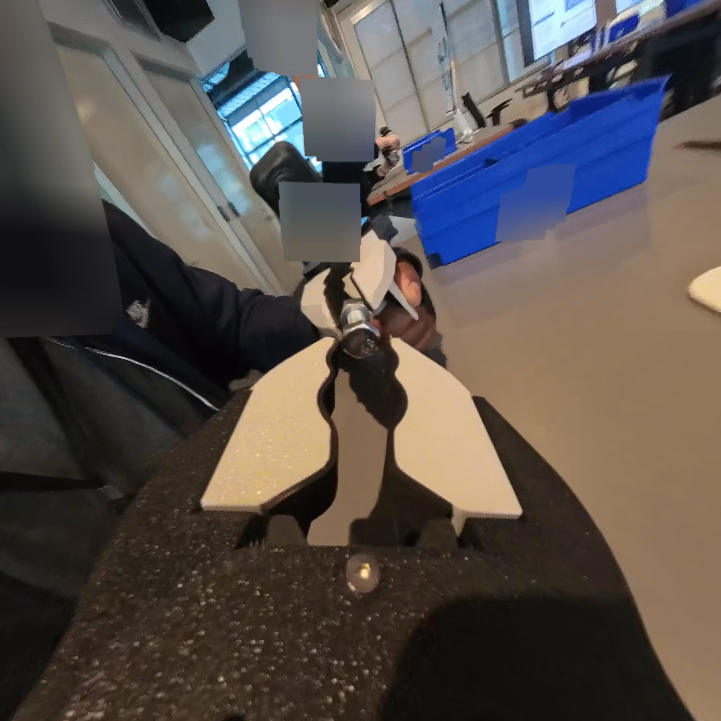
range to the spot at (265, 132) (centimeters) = 451.7
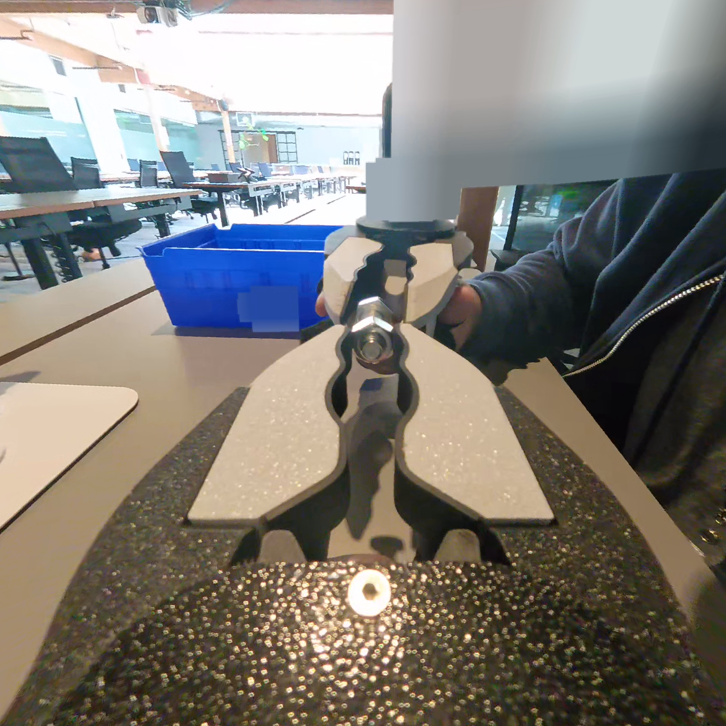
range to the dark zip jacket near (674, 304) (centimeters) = 25.1
